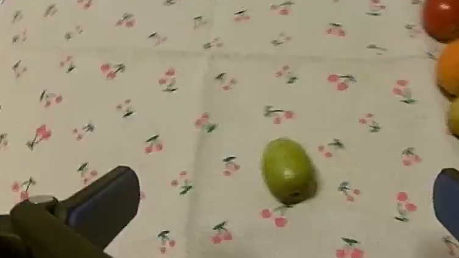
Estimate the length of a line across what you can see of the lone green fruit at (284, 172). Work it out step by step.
True span ≈ 2.7 cm
Opposite edges: (264, 183), (311, 159)
Apparent span = √((311 - 264)² + (183 - 159)²) = 53 px
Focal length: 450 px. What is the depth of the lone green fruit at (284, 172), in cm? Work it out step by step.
Distance from the camera = focal length × true span / apparent span = 450 × 2.7 / 53 = 22.9 cm
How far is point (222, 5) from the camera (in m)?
0.329
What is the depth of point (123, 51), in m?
0.299
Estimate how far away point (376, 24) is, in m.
0.323
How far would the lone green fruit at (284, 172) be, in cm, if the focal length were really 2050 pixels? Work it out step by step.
Distance from the camera = focal length × true span / apparent span = 2050 × 2.7 / 53 = 104.4 cm
